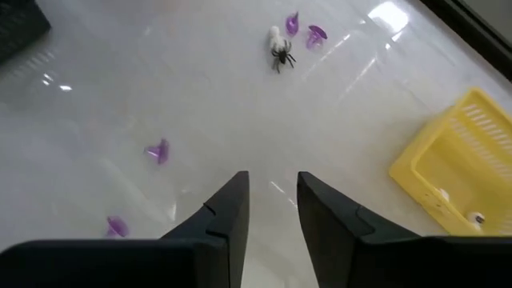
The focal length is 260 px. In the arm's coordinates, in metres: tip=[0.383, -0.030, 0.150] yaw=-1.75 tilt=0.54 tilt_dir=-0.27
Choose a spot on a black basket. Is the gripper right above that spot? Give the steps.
Black basket: at (24, 22)
Going straight down, the gripper lands at: (257, 190)
Gap right in the picture ≈ -0.210 m
Gap up in the picture ≈ 0.145 m
Picture right, in the arm's axes = (cos(yaw), sin(yaw)) = (cos(-1.75), sin(-1.75)) = (-0.178, -0.984)
Picture up, in the arm's axes = (-sin(yaw), cos(yaw)) = (0.984, -0.178)
Move = gap right × picture right + gap up × picture up = -0.210 × (-0.178, -0.984) + 0.145 × (0.984, -0.178) = (0.180, 0.181) m
New position = tip + move = (0.383, -0.030) + (0.180, 0.181) = (0.563, 0.151) m
Distance to move = √(0.180² + 0.181²) = 0.255 m
Lined up (within 0.02 m)? 0.255 ≥ 0.02, so no
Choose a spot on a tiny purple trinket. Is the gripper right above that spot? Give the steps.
Tiny purple trinket: at (292, 20)
Going straight down, the gripper lands at: (257, 190)
Gap right in the picture ≈ 0.039 m
Gap up in the picture ≈ 0.193 m
Picture right, in the arm's axes = (cos(yaw), sin(yaw)) = (cos(-1.75), sin(-1.75)) = (-0.178, -0.984)
Picture up, in the arm's axes = (-sin(yaw), cos(yaw)) = (0.984, -0.178)
Move = gap right × picture right + gap up × picture up = 0.039 × (-0.178, -0.984) + 0.193 × (0.984, -0.178) = (0.183, -0.073) m
New position = tip + move = (0.383, -0.030) + (0.183, -0.073) = (0.566, -0.103) m
Distance to move = √(0.183² + (-0.073)²) = 0.197 m
Lined up (within 0.02 m)? 0.197 ≥ 0.02, so no
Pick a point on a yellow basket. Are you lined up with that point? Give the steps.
Yellow basket: at (452, 168)
Going straight down, the gripper lands at: (257, 190)
Gap right in the picture ≈ 0.219 m
Gap up in the picture ≈ 0.024 m
Picture right, in the arm's axes = (cos(yaw), sin(yaw)) = (cos(-1.75), sin(-1.75)) = (-0.178, -0.984)
Picture up, in the arm's axes = (-sin(yaw), cos(yaw)) = (0.984, -0.178)
Move = gap right × picture right + gap up × picture up = 0.219 × (-0.178, -0.984) + 0.024 × (0.984, -0.178) = (-0.015, -0.220) m
New position = tip + move = (0.383, -0.030) + (-0.015, -0.220) = (0.368, -0.250) m
Distance to move = √((-0.015)² + (-0.220)²) = 0.221 m
Lined up (within 0.02 m)? 0.221 ≥ 0.02, so no
